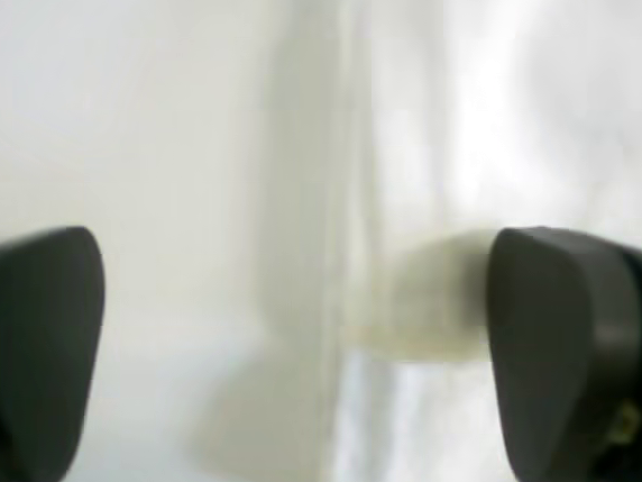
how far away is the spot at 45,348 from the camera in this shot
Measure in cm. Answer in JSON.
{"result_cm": 8.8}

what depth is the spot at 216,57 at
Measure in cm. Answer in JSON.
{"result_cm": 14.8}

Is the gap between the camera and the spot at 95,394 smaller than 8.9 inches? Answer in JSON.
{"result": true}

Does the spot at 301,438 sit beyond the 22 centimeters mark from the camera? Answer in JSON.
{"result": false}

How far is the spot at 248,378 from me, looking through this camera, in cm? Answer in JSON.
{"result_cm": 15.4}

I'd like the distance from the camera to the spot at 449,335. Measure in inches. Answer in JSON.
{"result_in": 5.6}

